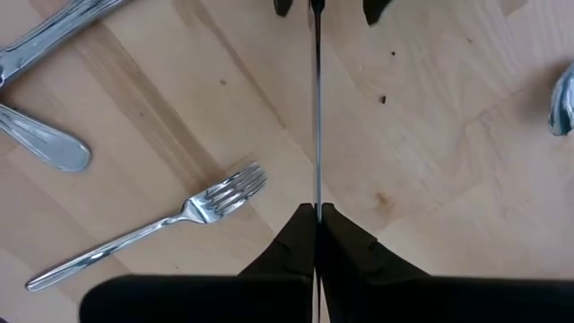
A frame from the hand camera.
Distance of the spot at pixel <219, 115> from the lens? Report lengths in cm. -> 16.6 cm.
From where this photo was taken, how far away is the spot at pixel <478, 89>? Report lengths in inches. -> 6.9 in.
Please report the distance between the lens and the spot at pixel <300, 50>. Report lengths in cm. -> 16.0 cm.
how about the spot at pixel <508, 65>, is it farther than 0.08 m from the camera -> Yes.
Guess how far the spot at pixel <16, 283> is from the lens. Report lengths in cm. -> 18.4 cm.
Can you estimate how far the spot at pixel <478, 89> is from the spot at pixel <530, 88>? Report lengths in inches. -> 1.4 in.
